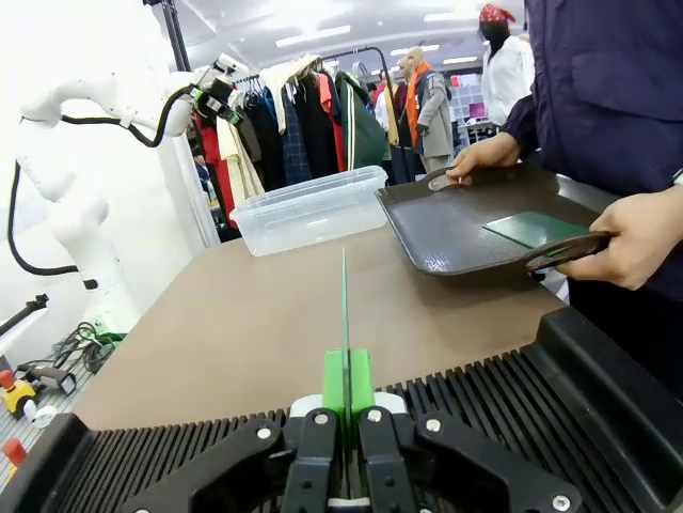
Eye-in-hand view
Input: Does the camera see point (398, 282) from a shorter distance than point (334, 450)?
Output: No
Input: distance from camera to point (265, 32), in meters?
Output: Approx. 4.20 m
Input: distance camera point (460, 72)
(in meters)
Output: Approx. 7.71 m
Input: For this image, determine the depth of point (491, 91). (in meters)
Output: Approx. 2.11 m
